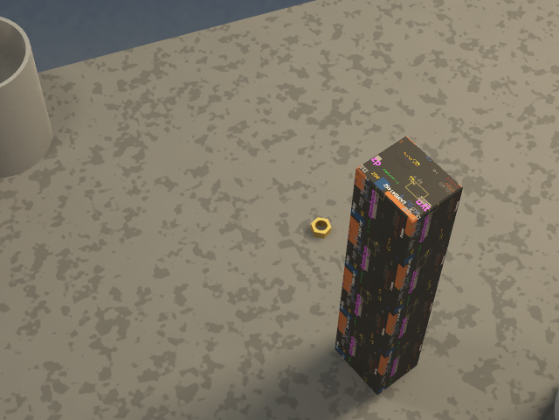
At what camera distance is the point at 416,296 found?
608 mm

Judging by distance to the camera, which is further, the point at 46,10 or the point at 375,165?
the point at 46,10

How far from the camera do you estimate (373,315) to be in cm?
62.8

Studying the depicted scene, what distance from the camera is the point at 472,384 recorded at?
697 millimetres

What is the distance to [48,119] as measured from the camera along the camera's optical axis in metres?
0.799

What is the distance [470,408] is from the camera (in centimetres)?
68.8

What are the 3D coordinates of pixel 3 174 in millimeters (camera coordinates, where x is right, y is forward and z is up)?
(-203, 785, 26)

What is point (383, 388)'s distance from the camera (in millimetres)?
691

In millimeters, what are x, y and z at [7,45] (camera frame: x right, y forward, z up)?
(-196, 772, 119)

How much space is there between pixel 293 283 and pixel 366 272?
14.2cm

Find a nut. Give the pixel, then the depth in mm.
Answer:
(323, 223), 764 mm

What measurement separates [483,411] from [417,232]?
0.196m

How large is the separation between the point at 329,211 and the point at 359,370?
13.2 cm

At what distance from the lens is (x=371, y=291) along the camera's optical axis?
612 mm

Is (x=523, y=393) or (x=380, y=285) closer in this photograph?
(x=380, y=285)

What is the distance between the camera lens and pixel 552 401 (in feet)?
2.267

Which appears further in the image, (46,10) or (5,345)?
(46,10)

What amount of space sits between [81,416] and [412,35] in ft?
1.344
